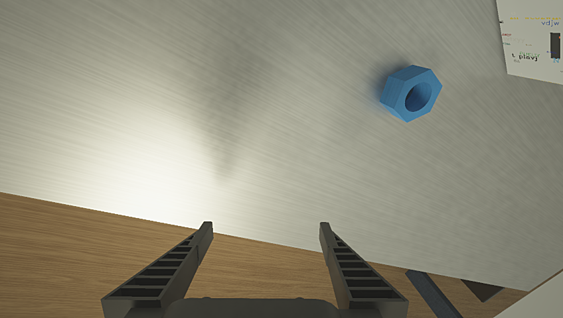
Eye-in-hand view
EE vertical move in image to aim at the nut ... up
the nut camera depth ... 16.8 centimetres
TCP correction for the spot at pixel (284,163) ... right: 1.3 centimetres / up: 3.9 centimetres
lateral correction for the spot at pixel (522,225) ... right
